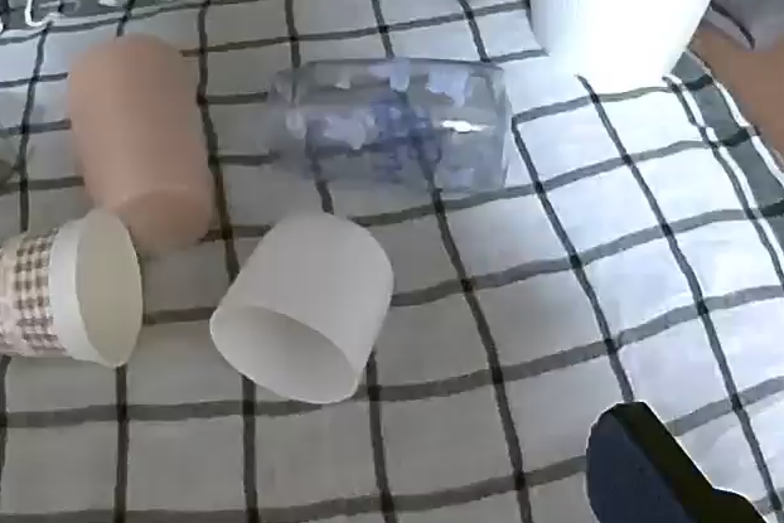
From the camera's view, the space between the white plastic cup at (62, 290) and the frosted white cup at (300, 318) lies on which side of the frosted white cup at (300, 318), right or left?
Left
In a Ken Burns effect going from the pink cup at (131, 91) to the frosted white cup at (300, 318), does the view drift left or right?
Right
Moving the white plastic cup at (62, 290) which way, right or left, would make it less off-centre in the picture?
Right
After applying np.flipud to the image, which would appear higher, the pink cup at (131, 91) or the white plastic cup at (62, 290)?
The white plastic cup
